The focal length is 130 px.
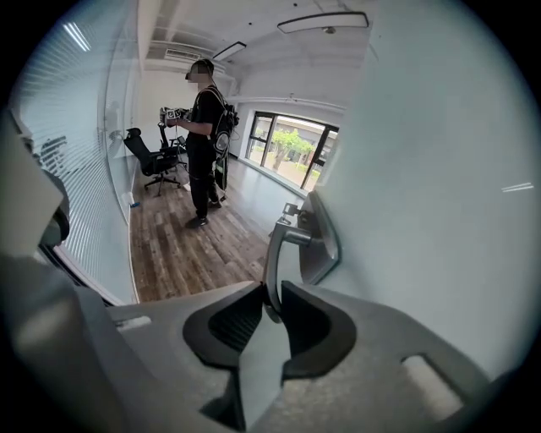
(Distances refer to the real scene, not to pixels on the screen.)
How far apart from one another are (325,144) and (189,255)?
324.2 centimetres

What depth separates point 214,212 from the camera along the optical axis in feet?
5.642

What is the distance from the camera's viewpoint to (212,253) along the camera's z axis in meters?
1.233

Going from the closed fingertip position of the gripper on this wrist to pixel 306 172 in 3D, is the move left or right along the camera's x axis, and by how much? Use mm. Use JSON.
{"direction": "right", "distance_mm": 856}

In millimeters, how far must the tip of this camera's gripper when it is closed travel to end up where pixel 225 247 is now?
1369

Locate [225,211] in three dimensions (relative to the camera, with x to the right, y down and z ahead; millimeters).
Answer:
(-697, -81, 1826)

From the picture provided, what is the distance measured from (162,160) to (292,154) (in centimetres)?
292.3

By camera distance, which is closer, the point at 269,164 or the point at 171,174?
the point at 171,174

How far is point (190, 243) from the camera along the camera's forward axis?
1222 millimetres

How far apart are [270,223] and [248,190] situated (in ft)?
3.289

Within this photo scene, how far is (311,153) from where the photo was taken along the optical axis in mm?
2886

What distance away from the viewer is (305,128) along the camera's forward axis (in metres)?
2.784

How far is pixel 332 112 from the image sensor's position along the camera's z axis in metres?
2.135

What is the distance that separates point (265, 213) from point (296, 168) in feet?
6.115

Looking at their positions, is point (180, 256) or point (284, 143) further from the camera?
point (284, 143)

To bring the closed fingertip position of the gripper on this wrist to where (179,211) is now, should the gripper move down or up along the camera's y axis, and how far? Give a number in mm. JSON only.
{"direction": "up", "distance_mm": 127}

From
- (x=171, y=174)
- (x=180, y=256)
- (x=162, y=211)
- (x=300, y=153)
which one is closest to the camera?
(x=180, y=256)

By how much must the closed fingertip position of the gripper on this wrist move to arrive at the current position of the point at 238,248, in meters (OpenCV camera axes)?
(-0.372, 0.304, 1.287)

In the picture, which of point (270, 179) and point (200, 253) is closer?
point (200, 253)

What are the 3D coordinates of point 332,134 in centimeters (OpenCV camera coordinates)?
(134.0, -182.1, 242.6)

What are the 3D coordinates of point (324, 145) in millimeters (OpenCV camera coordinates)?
(1190, -1629, 2624)

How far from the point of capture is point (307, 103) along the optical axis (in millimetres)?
2177

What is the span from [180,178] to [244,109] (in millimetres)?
3158

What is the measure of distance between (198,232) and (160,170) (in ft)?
4.362

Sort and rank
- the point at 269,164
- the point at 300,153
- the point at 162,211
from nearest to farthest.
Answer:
the point at 162,211
the point at 300,153
the point at 269,164

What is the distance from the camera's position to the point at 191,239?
4.125 feet

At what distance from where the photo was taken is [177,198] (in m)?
1.683
